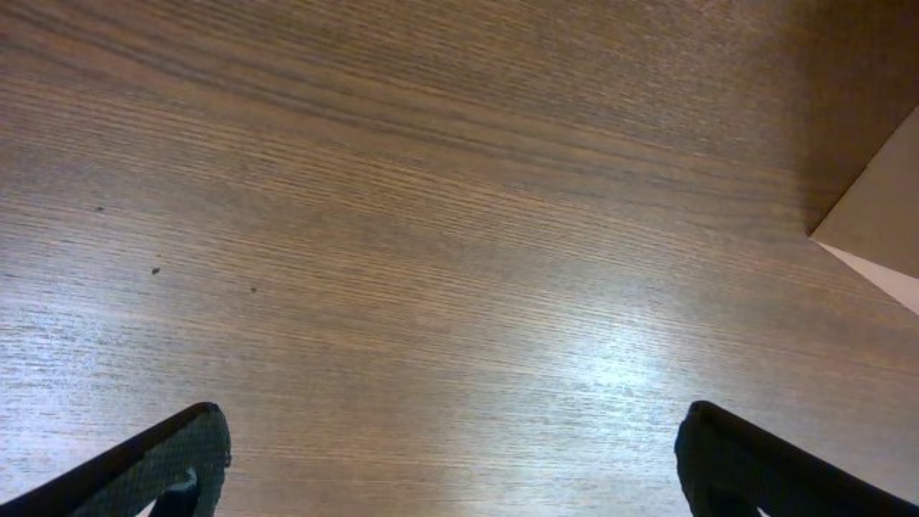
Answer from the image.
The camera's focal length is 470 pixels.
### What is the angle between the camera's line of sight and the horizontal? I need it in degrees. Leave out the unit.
66

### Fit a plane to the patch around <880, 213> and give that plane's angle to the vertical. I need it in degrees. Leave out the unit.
0

